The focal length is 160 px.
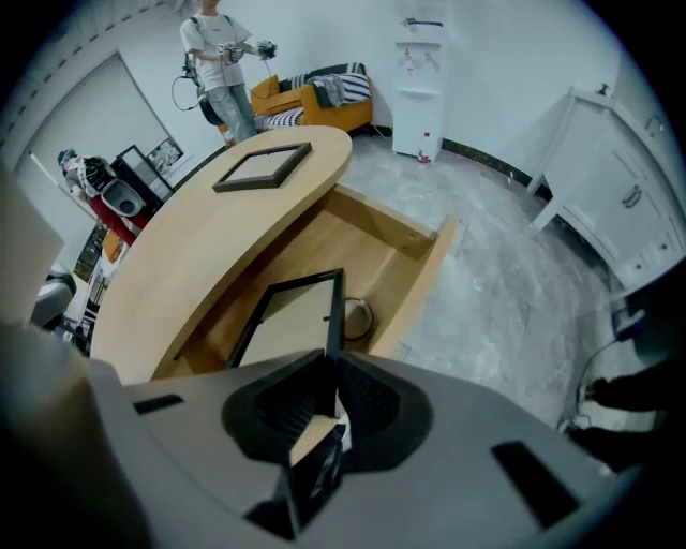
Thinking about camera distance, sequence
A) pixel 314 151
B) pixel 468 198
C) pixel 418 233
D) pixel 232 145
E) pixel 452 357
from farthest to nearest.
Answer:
pixel 232 145, pixel 468 198, pixel 452 357, pixel 314 151, pixel 418 233

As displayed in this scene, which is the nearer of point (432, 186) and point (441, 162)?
point (432, 186)

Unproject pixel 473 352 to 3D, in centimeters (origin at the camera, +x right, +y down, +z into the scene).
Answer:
(46.0, 25.8, 40.8)

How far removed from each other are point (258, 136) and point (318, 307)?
1.718 ft

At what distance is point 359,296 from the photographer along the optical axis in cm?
22.7

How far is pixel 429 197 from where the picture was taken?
0.730 meters

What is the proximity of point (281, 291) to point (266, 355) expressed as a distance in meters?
0.079

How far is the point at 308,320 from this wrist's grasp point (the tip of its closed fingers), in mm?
41

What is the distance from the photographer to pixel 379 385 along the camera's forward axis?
0.067 meters

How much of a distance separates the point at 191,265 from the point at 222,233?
2.22 inches

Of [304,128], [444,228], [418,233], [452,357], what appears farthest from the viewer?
[452,357]

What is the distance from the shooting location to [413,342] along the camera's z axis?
1.538ft

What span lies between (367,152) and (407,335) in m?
1.239

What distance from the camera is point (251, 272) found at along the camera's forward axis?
0.886 ft

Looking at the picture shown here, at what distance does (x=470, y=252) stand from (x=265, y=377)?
31.16 inches

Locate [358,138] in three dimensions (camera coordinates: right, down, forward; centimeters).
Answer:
(22.1, -120.5, 119.3)

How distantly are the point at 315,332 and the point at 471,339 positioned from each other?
584 millimetres

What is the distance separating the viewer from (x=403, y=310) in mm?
135

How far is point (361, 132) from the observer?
4.058ft

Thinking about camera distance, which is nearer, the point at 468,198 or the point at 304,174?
the point at 304,174

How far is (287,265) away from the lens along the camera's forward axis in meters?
0.265

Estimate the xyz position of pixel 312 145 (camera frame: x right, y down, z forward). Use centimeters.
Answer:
(-3.8, -22.8, 24.2)

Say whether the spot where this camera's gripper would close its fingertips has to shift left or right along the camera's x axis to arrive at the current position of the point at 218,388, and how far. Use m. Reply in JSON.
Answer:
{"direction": "left", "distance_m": 0.041}

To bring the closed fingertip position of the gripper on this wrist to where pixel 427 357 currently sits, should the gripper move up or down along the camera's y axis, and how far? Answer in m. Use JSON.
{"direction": "down", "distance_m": 0.211}

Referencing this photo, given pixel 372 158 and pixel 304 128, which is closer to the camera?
pixel 304 128

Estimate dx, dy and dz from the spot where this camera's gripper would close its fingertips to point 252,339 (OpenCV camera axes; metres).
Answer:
(-0.072, 0.011, 0.036)

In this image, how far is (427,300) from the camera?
20.42 inches
